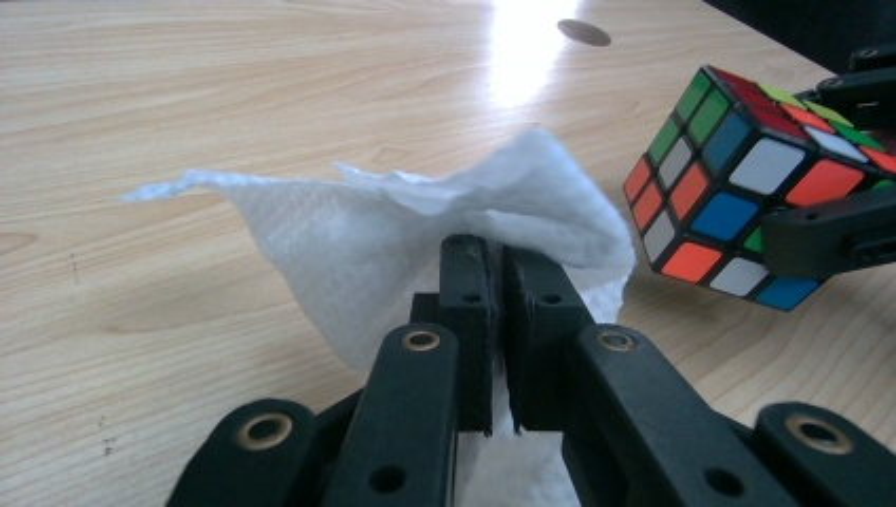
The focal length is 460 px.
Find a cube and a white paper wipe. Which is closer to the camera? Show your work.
Cube: pixel (755, 153), depth ≈ 12.7 cm
White paper wipe: pixel (349, 235), depth ≈ 10.6 cm
Comparison: 10.6 < 12.7
Answer: white paper wipe
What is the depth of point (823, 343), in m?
0.207
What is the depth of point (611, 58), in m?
0.374
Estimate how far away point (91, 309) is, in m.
0.152
